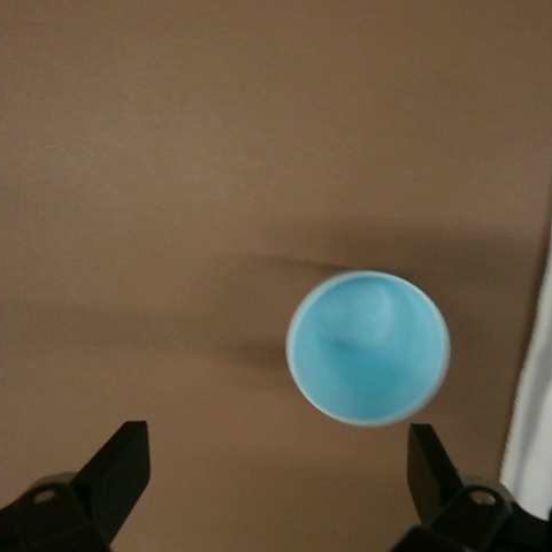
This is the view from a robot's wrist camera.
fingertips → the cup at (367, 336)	142 millimeters
